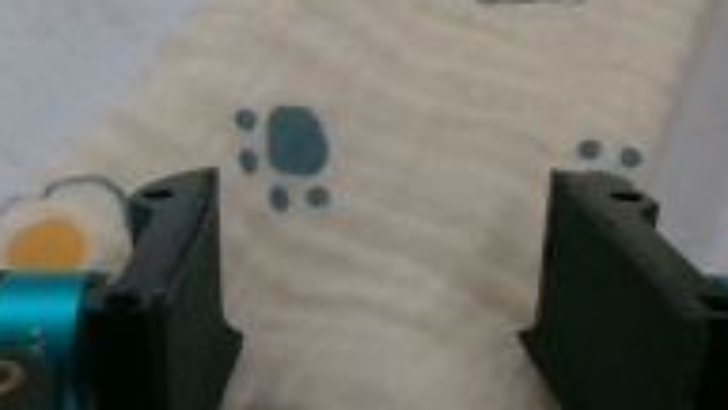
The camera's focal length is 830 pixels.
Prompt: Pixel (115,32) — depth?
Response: 14.7 centimetres.

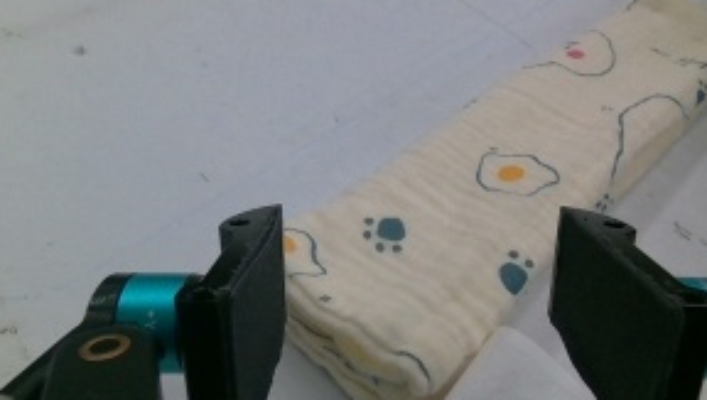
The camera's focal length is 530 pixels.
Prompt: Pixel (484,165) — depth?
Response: 20.2 centimetres.

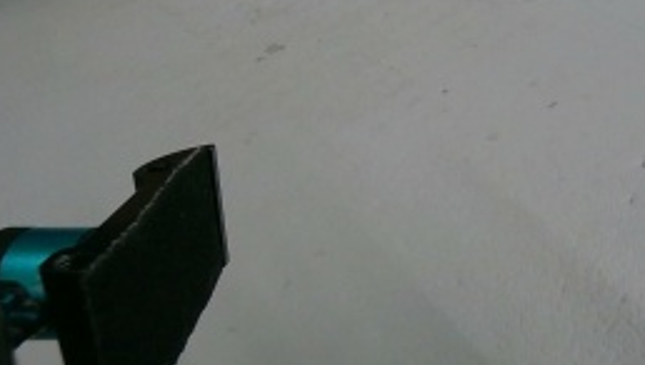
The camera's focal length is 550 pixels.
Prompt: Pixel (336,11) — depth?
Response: 27.0 centimetres.

